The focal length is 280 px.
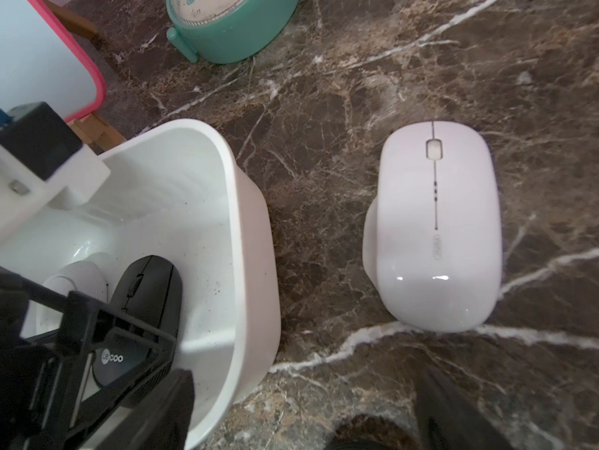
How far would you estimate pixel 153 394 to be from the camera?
8.0 centimetres

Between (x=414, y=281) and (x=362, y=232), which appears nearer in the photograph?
(x=414, y=281)

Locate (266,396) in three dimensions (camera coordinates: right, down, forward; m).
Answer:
(-0.021, 0.101, 0.181)

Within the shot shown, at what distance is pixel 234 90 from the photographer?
25.8 centimetres

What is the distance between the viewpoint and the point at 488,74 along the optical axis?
0.177 metres

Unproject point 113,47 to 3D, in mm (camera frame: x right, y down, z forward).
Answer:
(-237, -211, 359)

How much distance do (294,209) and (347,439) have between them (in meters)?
0.133

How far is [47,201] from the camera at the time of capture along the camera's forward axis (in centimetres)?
14.0

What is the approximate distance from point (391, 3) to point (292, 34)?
0.271 ft

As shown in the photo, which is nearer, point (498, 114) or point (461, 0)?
point (498, 114)

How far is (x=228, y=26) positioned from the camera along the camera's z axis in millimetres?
232

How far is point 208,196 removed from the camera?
0.765 feet

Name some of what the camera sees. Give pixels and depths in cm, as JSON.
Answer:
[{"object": "black mouse", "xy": [150, 293], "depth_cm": 20.9}]

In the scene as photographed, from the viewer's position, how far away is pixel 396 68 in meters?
0.202

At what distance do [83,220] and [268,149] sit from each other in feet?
0.617

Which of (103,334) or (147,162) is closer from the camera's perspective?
(103,334)

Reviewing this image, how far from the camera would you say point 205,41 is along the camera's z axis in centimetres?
24.8

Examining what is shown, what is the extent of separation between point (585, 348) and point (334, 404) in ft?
0.409
